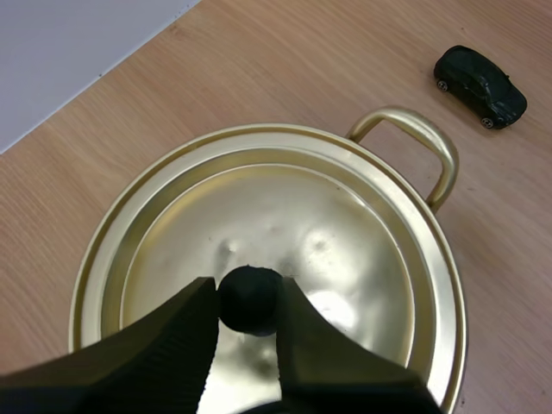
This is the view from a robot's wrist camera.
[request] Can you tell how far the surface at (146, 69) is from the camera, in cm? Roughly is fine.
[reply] 28 cm
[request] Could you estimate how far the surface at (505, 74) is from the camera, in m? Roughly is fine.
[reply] 0.25 m
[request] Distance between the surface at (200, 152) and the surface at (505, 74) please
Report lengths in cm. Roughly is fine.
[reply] 24 cm
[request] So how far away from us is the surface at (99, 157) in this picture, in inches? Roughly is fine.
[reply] 10 in
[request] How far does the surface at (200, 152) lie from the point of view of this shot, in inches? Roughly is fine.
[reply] 7 in
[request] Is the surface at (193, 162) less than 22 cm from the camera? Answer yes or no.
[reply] yes
